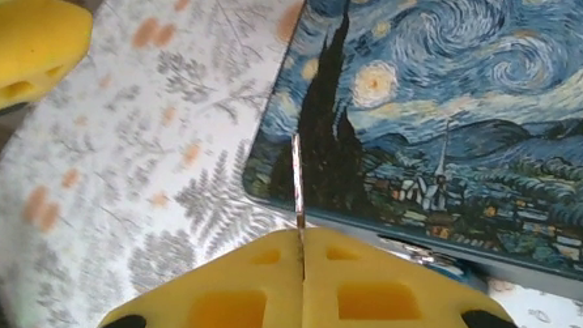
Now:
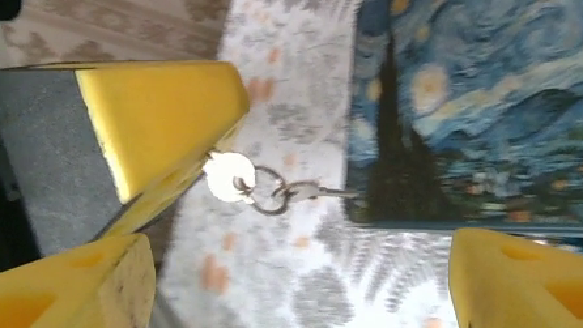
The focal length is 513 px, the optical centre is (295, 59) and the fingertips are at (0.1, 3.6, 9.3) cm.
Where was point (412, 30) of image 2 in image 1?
[370, 23]
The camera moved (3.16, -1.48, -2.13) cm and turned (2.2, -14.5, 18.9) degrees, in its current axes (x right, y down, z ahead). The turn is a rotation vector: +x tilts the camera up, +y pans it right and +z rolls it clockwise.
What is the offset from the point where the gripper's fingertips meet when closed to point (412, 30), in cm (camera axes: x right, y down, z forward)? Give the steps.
Same point in image 1: (370, 23)
Lens distortion: small
Without the rotation = (370, 23) rotated by (-2.2, 14.5, -18.9) degrees = (494, -5)
Disparity in x = 494 − 412 = 82 px
Pixels from centre = 494 − 295 = 199 px
Depth = (focal length × move right − pixels from centre × move ahead) ÷ disparity = (513 × 3.16 − 199 × (-2.13)) ÷ 82 = (1621.08 − (-423.87)) ÷ 82 = 2044.95 ÷ 82 = 24.9 cm
Right of the camera = (x − centre x) × depth ÷ focal length = (412 − 295) × 24.9 ÷ 513 = 5.7 cm
Down from the camera = (y − centre y) × depth ÷ focal length = (30 − 59) × 24.9 ÷ 513 = -1.4 cm
From the fingertips = (right, down, depth) − fingertips = (5.7, -1.4, 24.9) − (0.1, 3.6, 9.3) = (5.6, -5.0, 15.6) cm
Between the fingers? no
